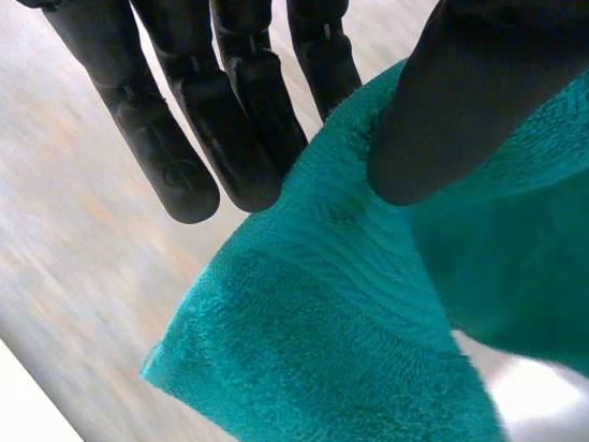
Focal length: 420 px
The range from the camera to point [122, 389] is 60.5 centimetres.
The vector from point [122, 389] to point [19, 315] has a length of 19.1 centimetres.
In camera coordinates, point [44, 248] has a depth of 63.8 centimetres.
Point [24, 132] has a depth from the camera of 66.6 centimetres.
In camera coordinates, point [19, 315] has a depth of 62.5 centimetres.
